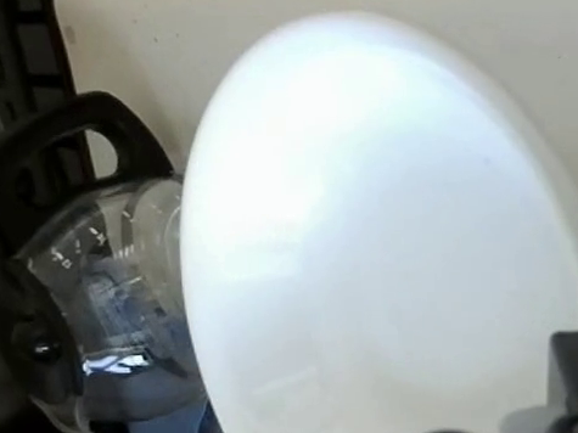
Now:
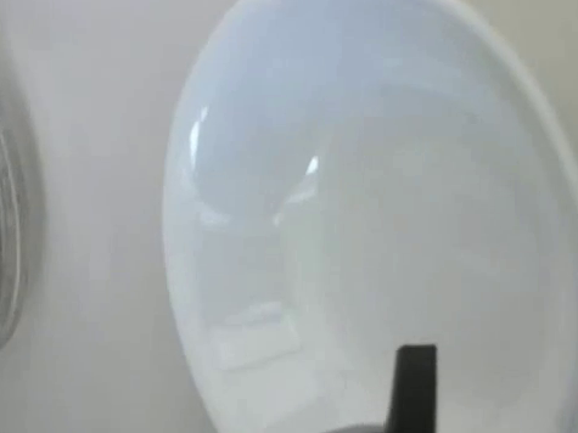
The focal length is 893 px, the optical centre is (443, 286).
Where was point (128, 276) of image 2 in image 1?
hidden
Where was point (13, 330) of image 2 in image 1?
hidden
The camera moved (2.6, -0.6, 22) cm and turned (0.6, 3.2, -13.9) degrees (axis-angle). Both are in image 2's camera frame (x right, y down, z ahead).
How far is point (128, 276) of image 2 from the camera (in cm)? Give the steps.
Match in image 1: hidden, so can't triangulate
Depth ≈ 32.0 cm
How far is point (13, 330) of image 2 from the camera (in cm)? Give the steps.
Match in image 1: hidden, so can't triangulate
Depth ≈ 38.5 cm
